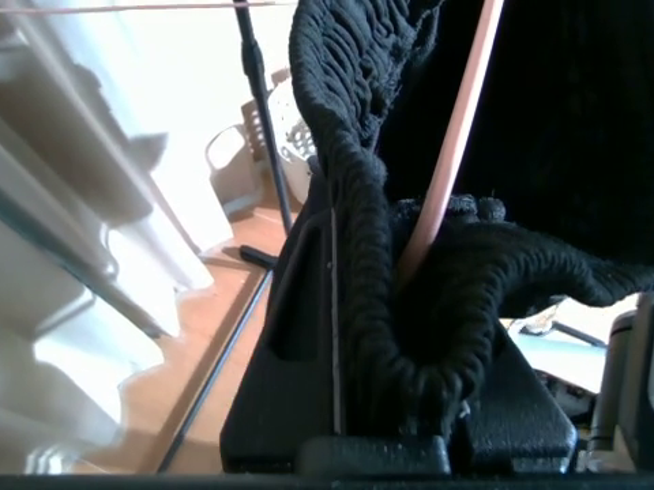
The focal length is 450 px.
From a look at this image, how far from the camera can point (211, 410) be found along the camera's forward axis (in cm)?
118.6

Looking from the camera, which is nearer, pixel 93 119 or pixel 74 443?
pixel 93 119

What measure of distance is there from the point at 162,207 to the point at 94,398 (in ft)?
1.582

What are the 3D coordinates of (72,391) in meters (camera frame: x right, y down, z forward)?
(-0.556, 0.321, 0.980)

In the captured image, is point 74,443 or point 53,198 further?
point 74,443

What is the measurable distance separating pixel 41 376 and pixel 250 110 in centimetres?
80.2

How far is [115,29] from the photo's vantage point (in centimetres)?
72.7

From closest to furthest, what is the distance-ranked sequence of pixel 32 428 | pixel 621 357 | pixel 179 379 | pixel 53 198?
1. pixel 621 357
2. pixel 53 198
3. pixel 32 428
4. pixel 179 379

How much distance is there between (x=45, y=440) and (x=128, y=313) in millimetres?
311

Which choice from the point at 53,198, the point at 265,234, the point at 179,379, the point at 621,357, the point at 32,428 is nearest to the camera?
the point at 621,357

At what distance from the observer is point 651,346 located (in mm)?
401

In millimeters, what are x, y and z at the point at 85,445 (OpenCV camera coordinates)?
(-583, 485, 1079)

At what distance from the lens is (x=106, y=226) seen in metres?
0.945

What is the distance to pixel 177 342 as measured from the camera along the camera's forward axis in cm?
127.9

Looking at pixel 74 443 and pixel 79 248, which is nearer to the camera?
pixel 79 248

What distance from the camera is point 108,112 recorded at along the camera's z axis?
2.731ft

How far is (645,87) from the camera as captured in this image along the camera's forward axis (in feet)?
0.472

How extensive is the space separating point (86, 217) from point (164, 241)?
0.780ft

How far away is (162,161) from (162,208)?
0.524 ft

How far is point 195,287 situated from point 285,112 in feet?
1.935

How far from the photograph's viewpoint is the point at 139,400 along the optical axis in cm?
120.4

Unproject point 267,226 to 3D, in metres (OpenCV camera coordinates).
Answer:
(-0.194, -0.060, 1.462)

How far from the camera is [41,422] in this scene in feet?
2.895
